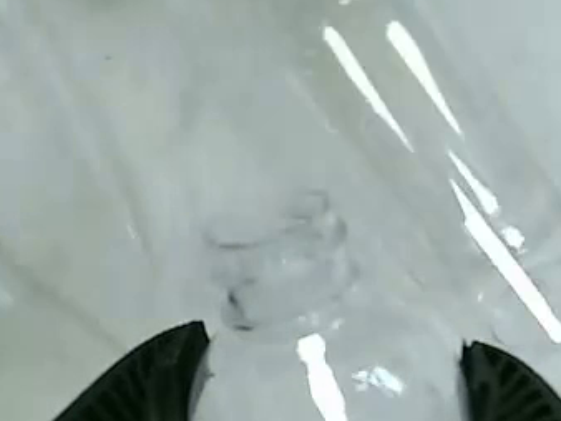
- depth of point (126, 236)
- 18.6 cm.
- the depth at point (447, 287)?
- That's 18.5 cm.
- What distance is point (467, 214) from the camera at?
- 17.8 cm, roughly.
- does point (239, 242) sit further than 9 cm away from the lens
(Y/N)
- Y
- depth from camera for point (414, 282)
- Point (414, 282) sits about 18.5 cm away.
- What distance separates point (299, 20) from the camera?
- About 16.6 cm.
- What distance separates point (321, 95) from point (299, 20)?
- Roughly 1.7 cm.
